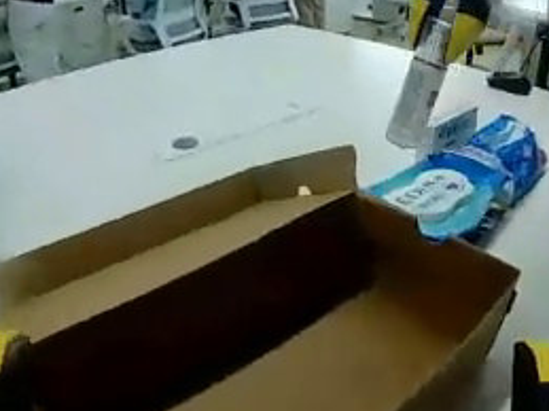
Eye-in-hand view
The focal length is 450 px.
### Tell me the depth offset from the open brown cardboard box @ (274, 390) to the spot at (13, 30). Report lengths in metres.
1.988

### Tell me the depth offset from the spot at (200, 409) to the spot at (477, 179). Report lengths in metres.
0.154

### Tell me the depth offset from the spot at (204, 401) to the spot at (454, 113). Report lengths in metres.
0.263

### need distance the open brown cardboard box @ (274, 390) to the spot at (200, 409)
Report lengths in metres.
0.054

### Estimate the distance from the camera to the spot at (395, 248). Report lengths in metres.
0.346

### What depth would a depth sensor at the camera report for the spot at (189, 134), in metres?
0.677

### Please compute the straight-line distance between the spot at (454, 113) and the spot at (395, 248). Report lengths in metres.
0.303

